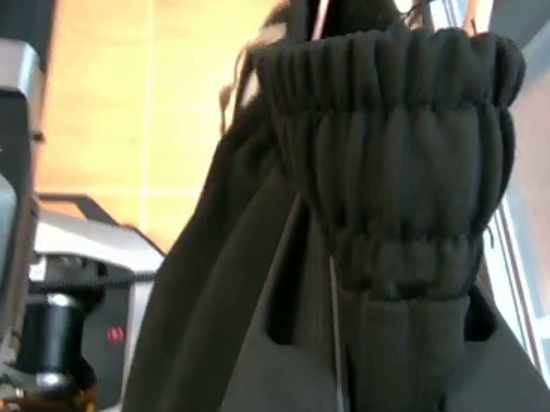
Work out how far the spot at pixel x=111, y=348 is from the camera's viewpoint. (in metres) Depth: 0.985 m.
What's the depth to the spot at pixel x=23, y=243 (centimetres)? Somewhere near 45.7 cm.
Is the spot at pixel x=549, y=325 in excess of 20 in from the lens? yes
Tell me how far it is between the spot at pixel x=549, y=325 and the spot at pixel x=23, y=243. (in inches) Roughly 51.3 in in a straight line.
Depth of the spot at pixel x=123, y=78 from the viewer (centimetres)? The depth is 144.1 cm.
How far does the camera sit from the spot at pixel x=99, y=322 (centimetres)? Close to 100.5 cm.
